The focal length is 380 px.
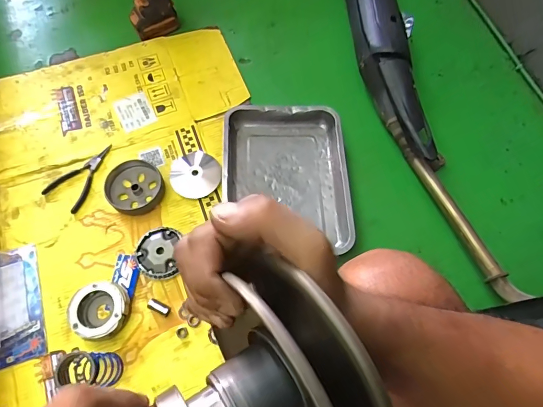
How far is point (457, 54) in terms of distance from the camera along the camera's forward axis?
3.492 feet

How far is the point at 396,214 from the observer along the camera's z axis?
85.2cm

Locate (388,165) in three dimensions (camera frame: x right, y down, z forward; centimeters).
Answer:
(27.2, -8.8, 87.0)

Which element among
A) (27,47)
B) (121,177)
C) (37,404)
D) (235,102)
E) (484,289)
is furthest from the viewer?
(27,47)

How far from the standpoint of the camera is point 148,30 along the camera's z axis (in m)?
1.009

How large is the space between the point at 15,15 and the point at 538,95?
1.451 meters

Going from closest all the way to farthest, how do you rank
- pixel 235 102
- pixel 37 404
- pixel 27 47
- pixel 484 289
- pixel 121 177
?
pixel 37 404 → pixel 484 289 → pixel 121 177 → pixel 235 102 → pixel 27 47

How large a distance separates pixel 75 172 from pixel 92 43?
1.461 ft

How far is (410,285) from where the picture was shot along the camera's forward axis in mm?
310

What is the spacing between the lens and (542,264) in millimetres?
954

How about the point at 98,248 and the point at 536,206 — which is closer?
the point at 98,248

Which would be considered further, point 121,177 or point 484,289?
point 121,177

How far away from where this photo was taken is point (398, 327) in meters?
0.231

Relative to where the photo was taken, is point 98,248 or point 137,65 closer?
point 98,248

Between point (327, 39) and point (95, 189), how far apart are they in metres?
0.715

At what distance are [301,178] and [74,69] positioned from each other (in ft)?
2.176

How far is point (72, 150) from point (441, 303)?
85.1 centimetres

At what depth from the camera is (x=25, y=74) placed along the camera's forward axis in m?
0.969

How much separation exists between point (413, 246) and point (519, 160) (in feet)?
1.068

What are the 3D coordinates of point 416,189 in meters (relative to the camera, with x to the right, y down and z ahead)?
(0.323, -0.032, 0.838)

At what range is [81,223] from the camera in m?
0.796

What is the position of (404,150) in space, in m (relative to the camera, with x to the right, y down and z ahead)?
(0.304, -0.120, 0.856)

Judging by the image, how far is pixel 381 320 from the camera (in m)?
0.229
